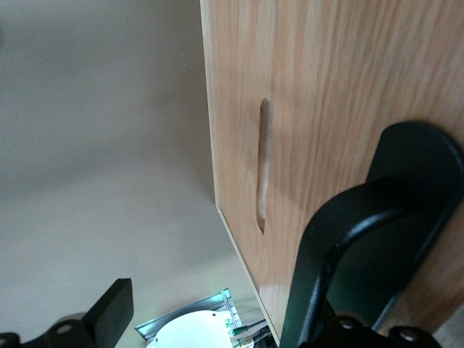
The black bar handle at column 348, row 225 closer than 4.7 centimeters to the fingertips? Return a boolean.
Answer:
false
